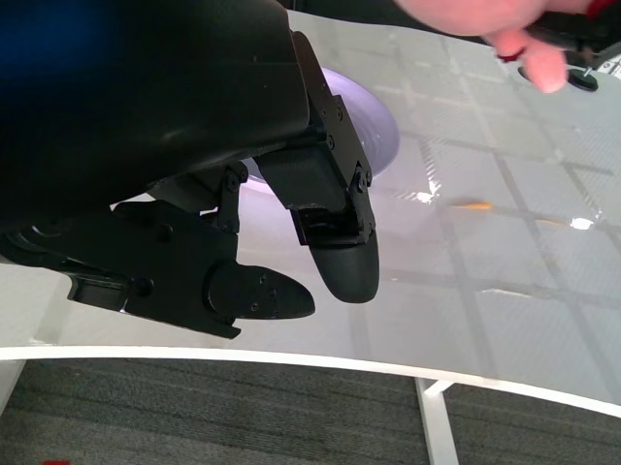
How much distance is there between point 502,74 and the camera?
58.1 cm

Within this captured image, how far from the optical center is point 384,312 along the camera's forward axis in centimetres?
26.2

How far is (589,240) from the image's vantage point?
362mm

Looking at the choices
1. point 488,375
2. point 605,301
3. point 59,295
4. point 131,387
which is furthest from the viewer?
point 131,387

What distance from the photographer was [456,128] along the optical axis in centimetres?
44.7

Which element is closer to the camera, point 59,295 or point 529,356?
point 59,295

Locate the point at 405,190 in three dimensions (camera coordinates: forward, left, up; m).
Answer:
(0.351, -0.082, 0.039)

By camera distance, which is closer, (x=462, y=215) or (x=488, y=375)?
(x=488, y=375)

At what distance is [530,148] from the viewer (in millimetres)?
452

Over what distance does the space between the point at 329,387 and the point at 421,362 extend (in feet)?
2.493

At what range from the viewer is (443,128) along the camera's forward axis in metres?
0.440

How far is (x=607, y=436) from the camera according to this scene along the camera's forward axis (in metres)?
1.023

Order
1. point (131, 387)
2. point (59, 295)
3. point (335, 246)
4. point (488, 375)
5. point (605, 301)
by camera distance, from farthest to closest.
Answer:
point (131, 387) → point (605, 301) → point (488, 375) → point (59, 295) → point (335, 246)

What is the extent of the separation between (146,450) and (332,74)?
2.656 feet

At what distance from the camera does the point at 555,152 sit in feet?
1.511

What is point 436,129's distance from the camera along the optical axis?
435 millimetres

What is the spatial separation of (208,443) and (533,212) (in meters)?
0.777

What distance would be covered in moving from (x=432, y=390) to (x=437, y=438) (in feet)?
0.350

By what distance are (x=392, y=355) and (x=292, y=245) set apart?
0.334ft

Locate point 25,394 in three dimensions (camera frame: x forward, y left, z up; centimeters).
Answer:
(79.2, 60.3, -33.9)

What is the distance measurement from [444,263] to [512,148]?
225 mm

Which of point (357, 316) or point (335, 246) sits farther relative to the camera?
point (357, 316)

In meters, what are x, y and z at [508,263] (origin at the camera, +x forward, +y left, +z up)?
(0.320, -0.161, -0.026)
